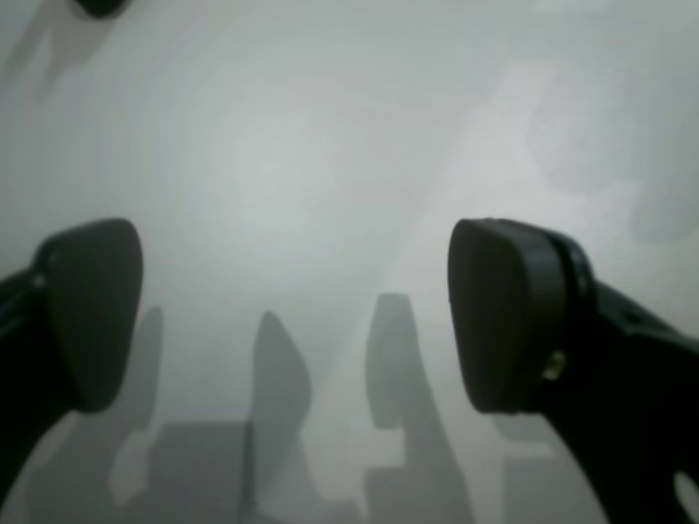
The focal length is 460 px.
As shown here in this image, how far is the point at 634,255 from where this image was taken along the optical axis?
15.9 centimetres

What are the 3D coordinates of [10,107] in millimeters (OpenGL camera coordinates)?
(-164, 75, -206)

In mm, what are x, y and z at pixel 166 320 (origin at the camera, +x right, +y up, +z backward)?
(-78, -25, -186)

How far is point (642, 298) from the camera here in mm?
157

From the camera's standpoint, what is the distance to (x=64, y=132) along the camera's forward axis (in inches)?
8.00

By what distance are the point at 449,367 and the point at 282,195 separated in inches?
3.62

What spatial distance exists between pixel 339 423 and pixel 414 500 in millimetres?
36

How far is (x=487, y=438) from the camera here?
15.8 cm

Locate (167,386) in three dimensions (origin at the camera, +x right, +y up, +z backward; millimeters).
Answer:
(-76, -52, -182)

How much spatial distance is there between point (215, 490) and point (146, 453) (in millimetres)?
34

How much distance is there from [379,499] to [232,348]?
7.8 centimetres

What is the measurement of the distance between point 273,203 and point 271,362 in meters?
0.06

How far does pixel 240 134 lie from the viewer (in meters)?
0.19

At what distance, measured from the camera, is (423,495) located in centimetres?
15.9

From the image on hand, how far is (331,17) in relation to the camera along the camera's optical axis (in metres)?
0.19

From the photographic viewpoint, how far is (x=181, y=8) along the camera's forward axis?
0.20 m

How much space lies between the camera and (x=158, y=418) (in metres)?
0.18

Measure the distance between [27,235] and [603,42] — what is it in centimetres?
25.0
